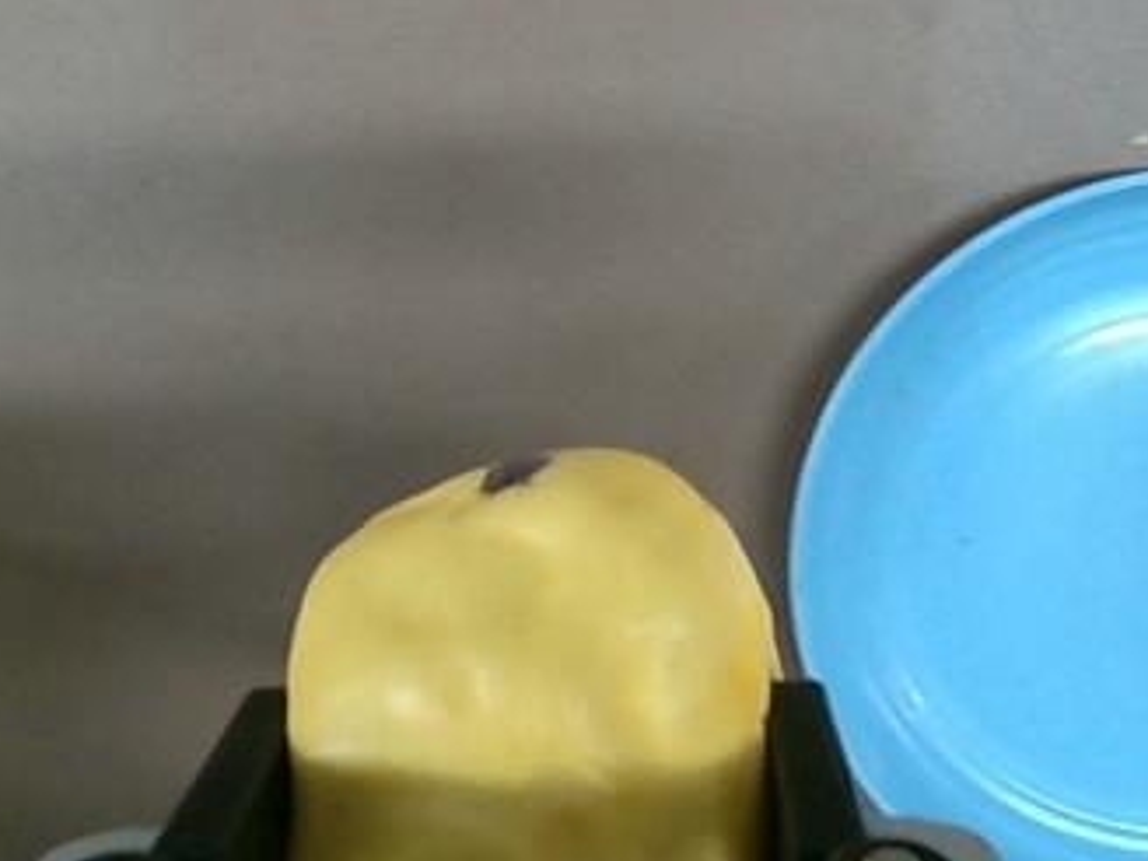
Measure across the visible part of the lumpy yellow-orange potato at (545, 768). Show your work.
Actual size ≈ 4.7 cm
Edge pixels: (295, 768), (761, 768)
Size in the image = 761 - 295 = 466 px
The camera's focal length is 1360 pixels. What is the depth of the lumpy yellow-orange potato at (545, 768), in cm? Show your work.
Distance from the camera = focal length * actual size / size in the image = 1360 * 4.7 / 466 = 13.7 cm
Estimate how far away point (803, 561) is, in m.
0.34
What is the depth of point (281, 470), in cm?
38.0
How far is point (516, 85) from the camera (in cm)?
35.9
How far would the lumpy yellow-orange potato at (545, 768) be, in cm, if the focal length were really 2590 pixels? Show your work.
Distance from the camera = focal length * actual size / size in the image = 2590 * 4.7 / 466 = 26.1 cm
